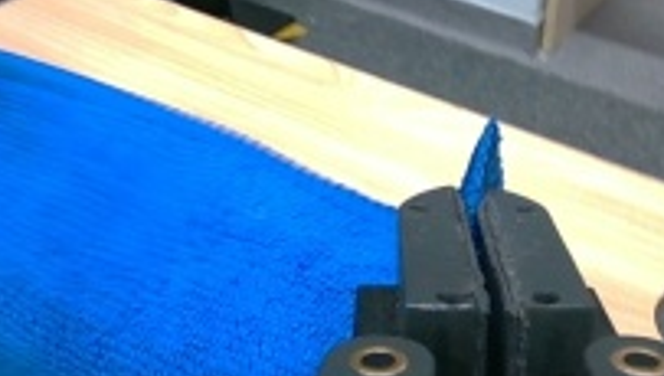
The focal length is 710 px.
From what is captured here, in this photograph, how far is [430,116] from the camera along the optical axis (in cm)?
43.6

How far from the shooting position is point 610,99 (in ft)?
4.62

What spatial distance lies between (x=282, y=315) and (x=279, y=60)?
0.38m

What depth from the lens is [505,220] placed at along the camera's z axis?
0.09 meters

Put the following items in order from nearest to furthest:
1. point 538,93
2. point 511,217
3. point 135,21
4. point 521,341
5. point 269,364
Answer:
point 521,341
point 511,217
point 269,364
point 135,21
point 538,93

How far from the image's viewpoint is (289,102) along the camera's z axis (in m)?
0.46

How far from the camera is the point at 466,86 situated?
148.2 cm

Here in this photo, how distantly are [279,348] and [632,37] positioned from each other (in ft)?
5.47

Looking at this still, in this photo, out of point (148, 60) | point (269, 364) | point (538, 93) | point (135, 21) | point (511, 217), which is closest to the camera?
point (511, 217)

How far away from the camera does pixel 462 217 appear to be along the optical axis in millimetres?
98

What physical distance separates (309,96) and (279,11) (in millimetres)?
1378

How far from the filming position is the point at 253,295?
5.29 inches

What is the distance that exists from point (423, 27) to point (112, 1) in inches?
46.90

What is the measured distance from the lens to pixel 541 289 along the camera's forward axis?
77 millimetres

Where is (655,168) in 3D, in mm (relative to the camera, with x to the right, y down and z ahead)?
(590, -36, 1244)

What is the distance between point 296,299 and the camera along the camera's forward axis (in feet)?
0.43

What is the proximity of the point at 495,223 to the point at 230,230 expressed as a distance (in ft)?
0.22

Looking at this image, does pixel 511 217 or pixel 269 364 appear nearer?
pixel 511 217

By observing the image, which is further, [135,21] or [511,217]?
[135,21]

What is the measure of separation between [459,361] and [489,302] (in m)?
0.01

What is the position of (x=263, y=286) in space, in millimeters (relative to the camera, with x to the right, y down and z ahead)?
(-13, 18, 135)

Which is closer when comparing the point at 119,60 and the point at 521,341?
the point at 521,341

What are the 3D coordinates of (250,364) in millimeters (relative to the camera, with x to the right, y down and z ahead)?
(-14, 31, 126)
